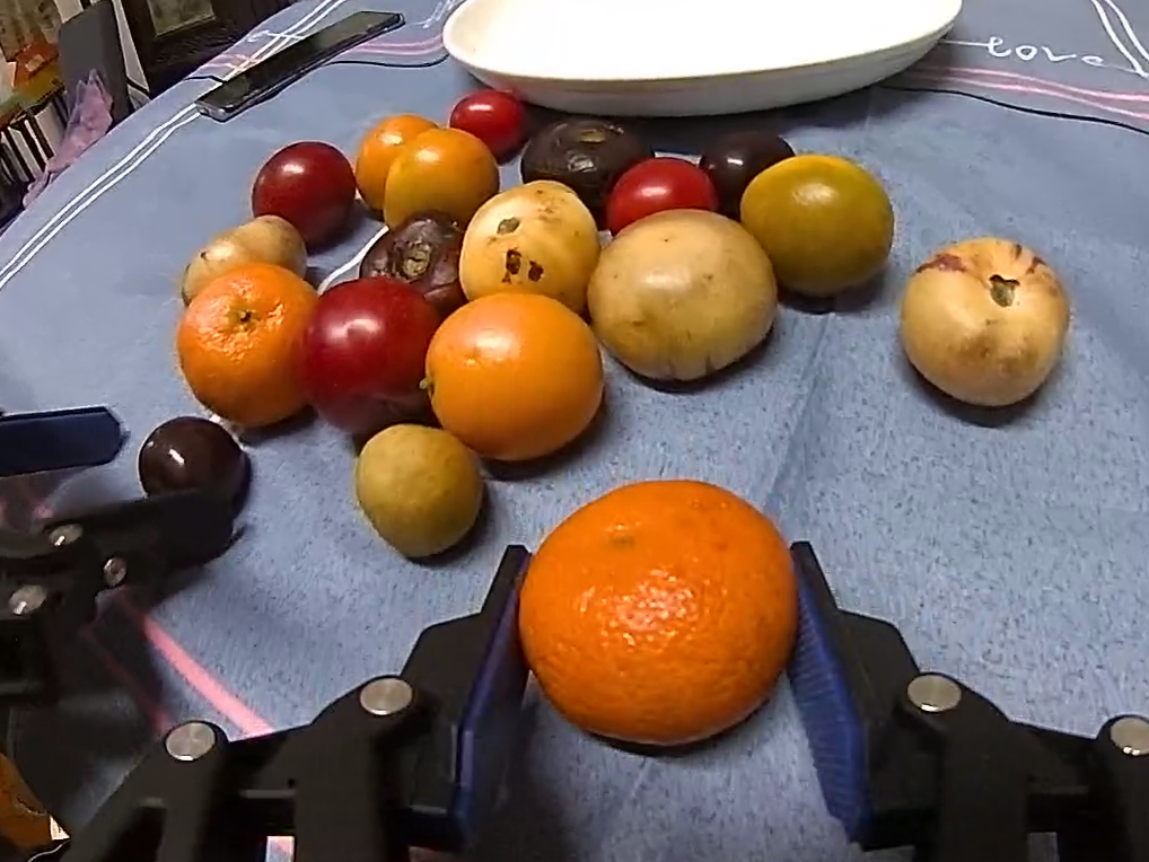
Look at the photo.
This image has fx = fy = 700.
Prompt: After turning the picture upside down, would the pale round fruit seen at (983, 316) end up nearer the bottom edge than the small orange seen at (657, 621)? Answer in JSON.
Response: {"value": "yes"}

Prompt: Drawing a vertical line through the pale round fruit seen at (983, 316), how many of the tan fruit seen at (532, 239) and the pale round fruit seen at (983, 316) lie strictly to its left in the picture: one or none? Answer in JSON.
Response: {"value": "one"}

Prompt: Which is nearer the left edge of the frame, the pale round fruit seen at (983, 316) or the tan fruit seen at (532, 239)? Answer in JSON.
Response: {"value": "the tan fruit"}

Prompt: Suppose both were swapped for identical balls at the same spots. Which ball would appear tinier, the small orange seen at (657, 621) or the pale round fruit seen at (983, 316)? Answer in JSON.
Response: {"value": "the pale round fruit"}

Prompt: If the camera's view of one object were obstructed by the other after lining them up, which would be doing the obstructing, the small orange seen at (657, 621) or the tan fruit seen at (532, 239)? Answer in JSON.
Response: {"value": "the small orange"}

